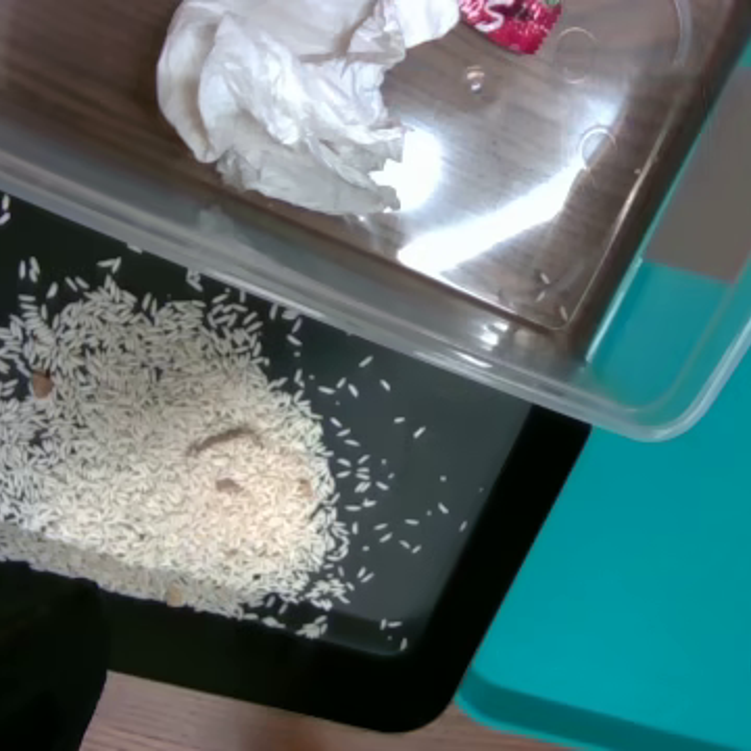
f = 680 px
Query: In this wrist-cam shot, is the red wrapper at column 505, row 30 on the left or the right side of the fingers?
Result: right
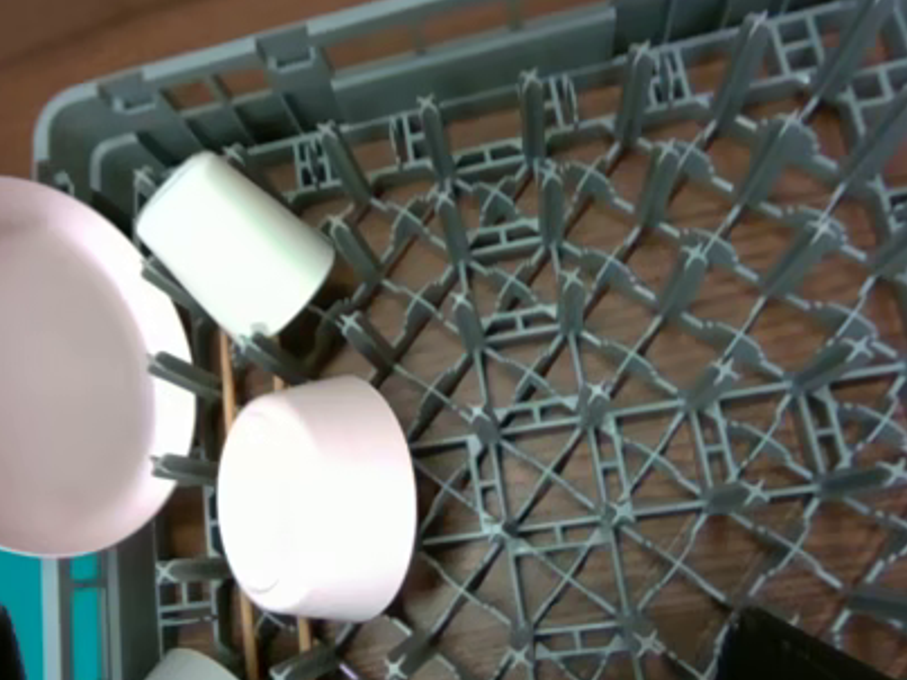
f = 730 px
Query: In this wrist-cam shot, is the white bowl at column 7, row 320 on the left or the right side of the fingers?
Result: left
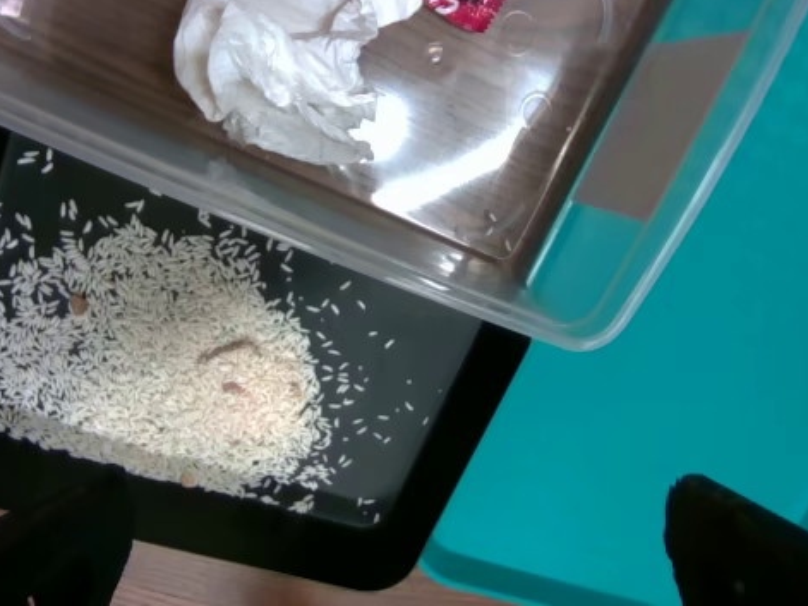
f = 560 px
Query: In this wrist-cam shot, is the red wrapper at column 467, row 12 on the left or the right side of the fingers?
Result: right
